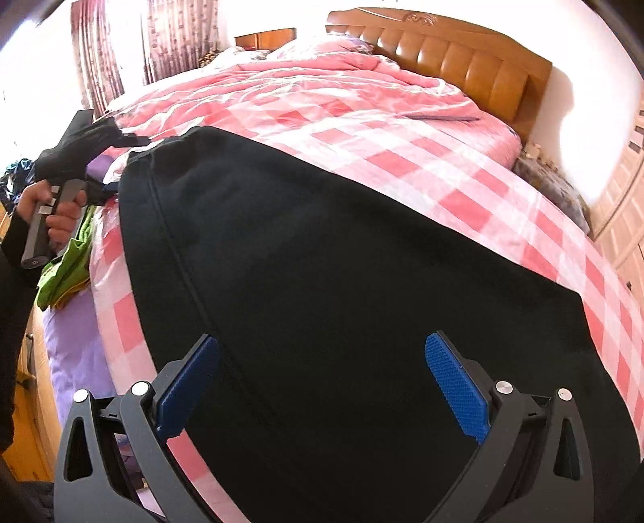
Camera-to-spot at (x=448, y=199) range?
(a) 13.2 centimetres (b) 26.5 centimetres

b

What's the depth of the checked bed cover at pixel (x=463, y=169) in this frame?
(a) 55.1 centimetres (b) 31.3 centimetres

b

I need to know which is nearer the camera, the black pants at pixel (x=342, y=282) or the spot at (x=372, y=144).
(a) the black pants at pixel (x=342, y=282) (b) the spot at (x=372, y=144)

a

How far into the scene is the spot at (x=248, y=254), counting from the camera?
(a) 2.4 centimetres (b) 20.2 centimetres (c) 9.9 centimetres (d) 4.8 centimetres

b

Farther one, the spot at (x=526, y=247) or the spot at (x=364, y=453)?
(a) the spot at (x=526, y=247) (b) the spot at (x=364, y=453)

a

What's the additional depth of the spot at (x=377, y=317) compared with the spot at (x=255, y=373)?
(a) 2.3 centimetres (b) 4.7 centimetres (c) 0.6 centimetres (d) 1.1 centimetres

a

how far apart the checked bed cover at pixel (x=463, y=169) and the black pants at pixel (x=342, y=282)
(a) 54.5 centimetres (b) 28.3 centimetres

b

Estimate the distance that separates the spot at (x=377, y=317) and the spot at (x=448, y=199).
(a) 28.9 centimetres (b) 68.0 centimetres (c) 18.8 centimetres (d) 44.3 centimetres

c

